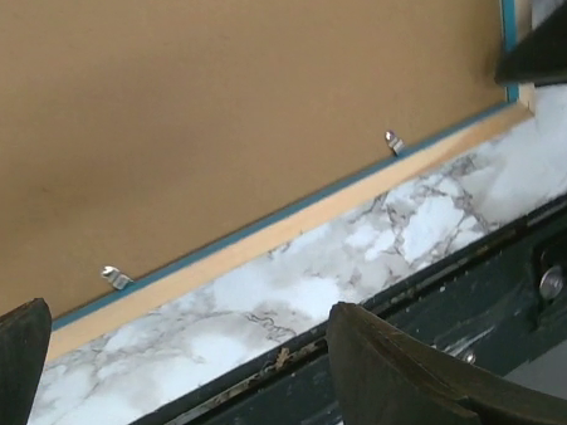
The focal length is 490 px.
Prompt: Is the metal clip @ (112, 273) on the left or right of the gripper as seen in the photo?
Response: Left, judging by the image.

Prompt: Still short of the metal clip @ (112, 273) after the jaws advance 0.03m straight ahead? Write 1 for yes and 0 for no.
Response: 1

